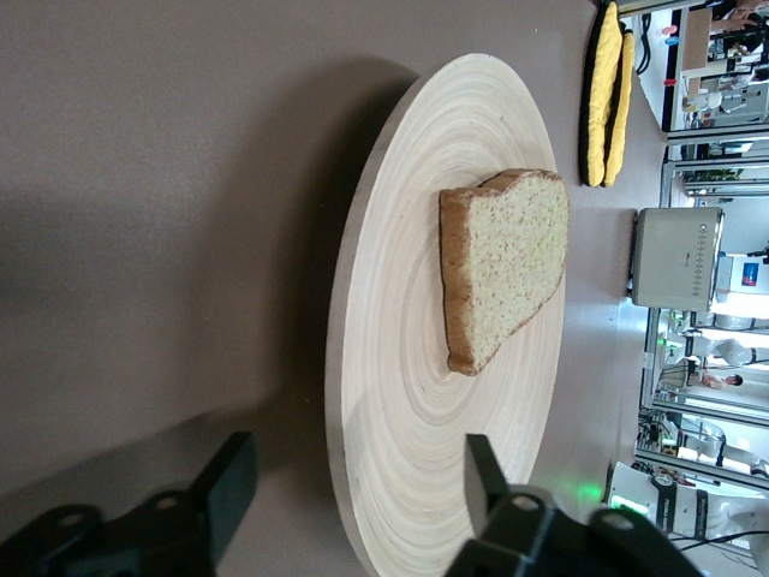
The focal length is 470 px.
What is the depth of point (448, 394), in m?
0.31
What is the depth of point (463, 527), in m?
0.31
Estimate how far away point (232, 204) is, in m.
0.17
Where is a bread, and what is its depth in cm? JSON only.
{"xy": [502, 227], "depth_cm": 30.1}
